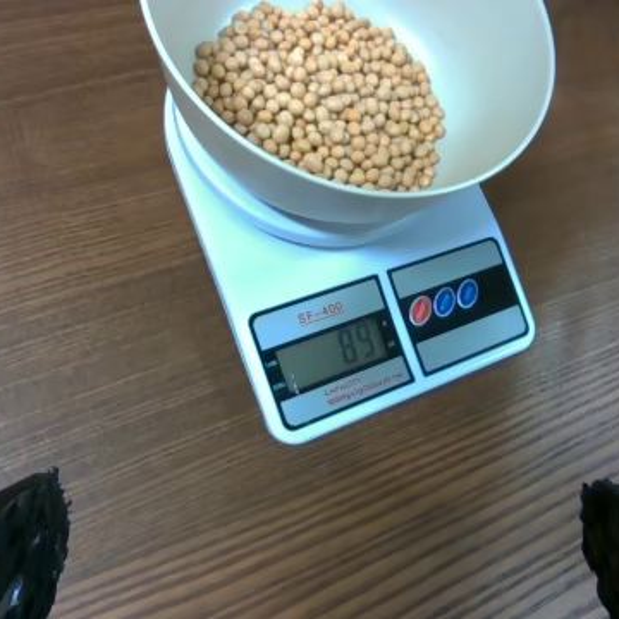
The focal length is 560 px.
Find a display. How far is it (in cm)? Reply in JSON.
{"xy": [315, 360], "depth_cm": 25.5}
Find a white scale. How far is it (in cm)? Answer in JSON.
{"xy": [373, 310], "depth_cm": 26.7}
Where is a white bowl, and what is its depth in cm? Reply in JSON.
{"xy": [480, 42], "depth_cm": 26.3}
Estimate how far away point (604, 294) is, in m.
0.330
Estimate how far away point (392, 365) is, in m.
0.266
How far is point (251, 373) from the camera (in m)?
0.246
